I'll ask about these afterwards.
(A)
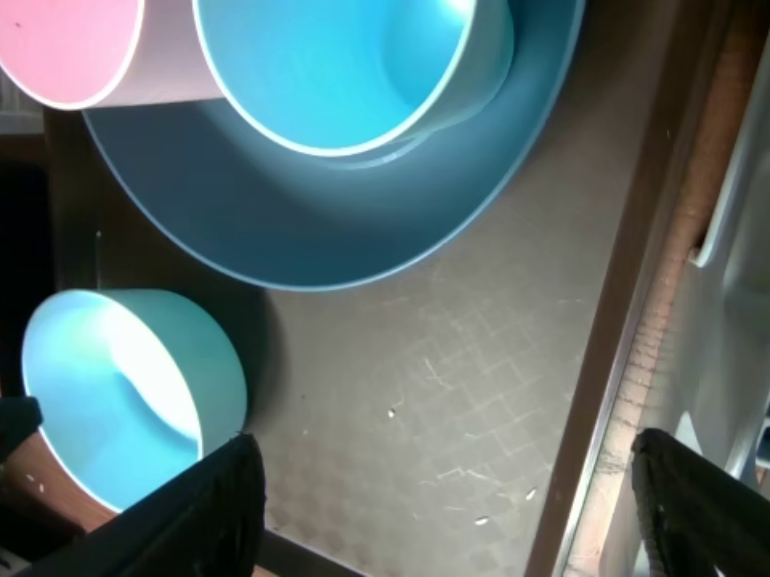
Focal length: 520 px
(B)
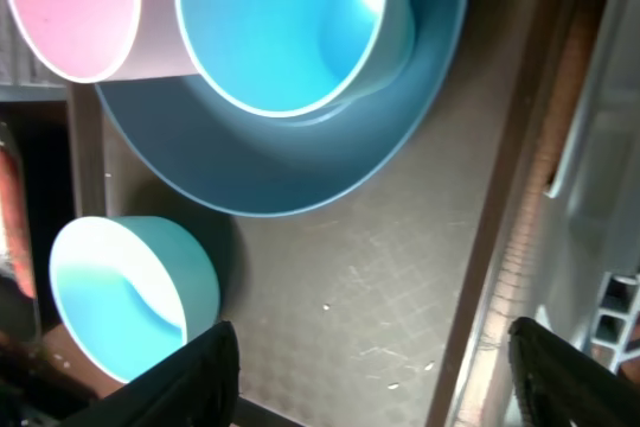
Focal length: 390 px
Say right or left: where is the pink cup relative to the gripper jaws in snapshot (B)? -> left
